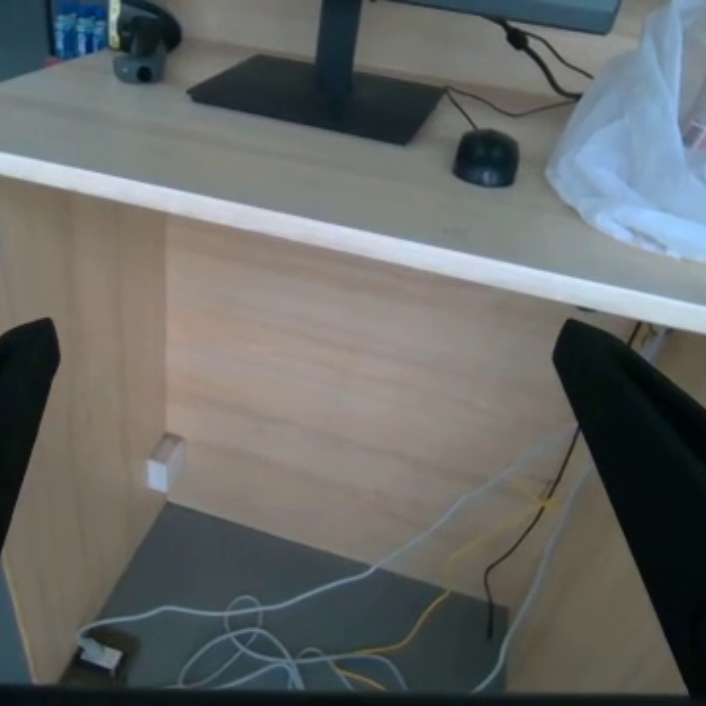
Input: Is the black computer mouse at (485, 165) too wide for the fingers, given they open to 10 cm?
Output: no
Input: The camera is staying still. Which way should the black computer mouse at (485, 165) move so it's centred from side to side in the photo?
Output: left
